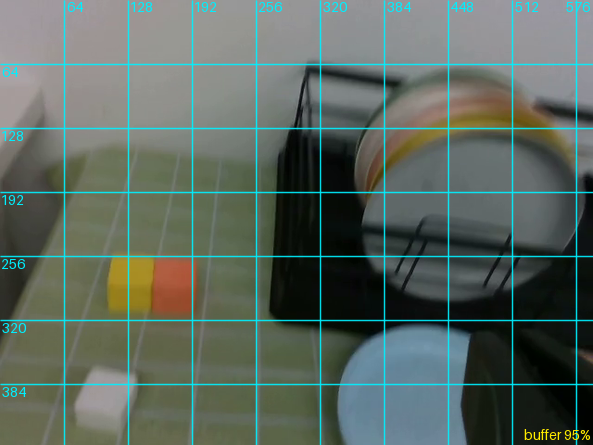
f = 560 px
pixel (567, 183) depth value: 48.5 cm
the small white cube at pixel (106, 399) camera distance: 40.6 cm
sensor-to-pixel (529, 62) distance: 67.1 cm
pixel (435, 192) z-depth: 50.3 cm
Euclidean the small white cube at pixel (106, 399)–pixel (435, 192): 32.0 cm
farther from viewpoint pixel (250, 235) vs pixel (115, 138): Pixel (115, 138)
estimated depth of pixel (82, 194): 63.3 cm
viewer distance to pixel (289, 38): 64.4 cm
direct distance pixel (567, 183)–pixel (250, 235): 31.9 cm
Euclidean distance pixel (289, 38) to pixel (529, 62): 28.7 cm
